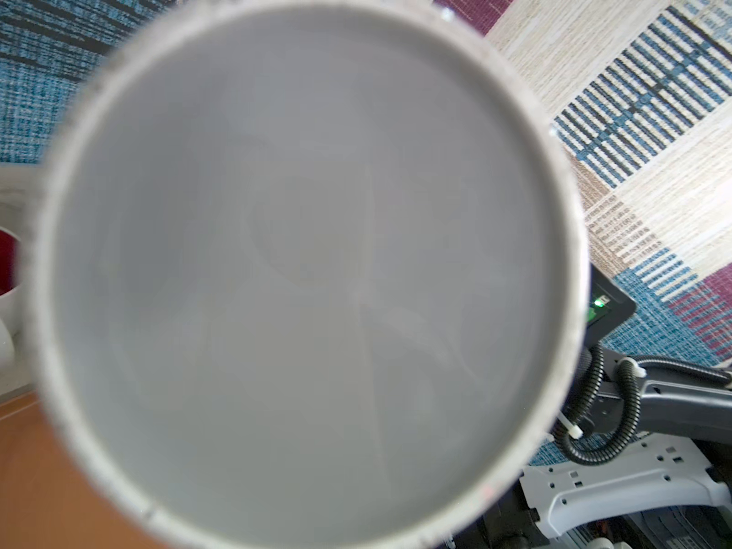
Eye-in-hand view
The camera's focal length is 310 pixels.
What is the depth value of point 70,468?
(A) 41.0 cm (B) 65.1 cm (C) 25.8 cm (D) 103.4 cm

C

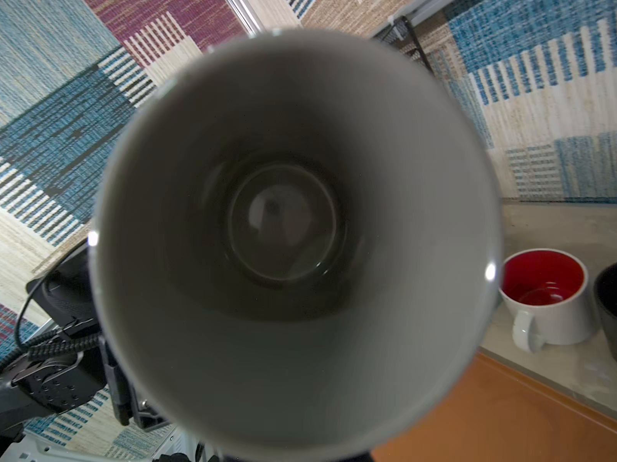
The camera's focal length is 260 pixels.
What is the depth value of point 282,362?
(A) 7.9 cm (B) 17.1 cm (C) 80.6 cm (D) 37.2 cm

A

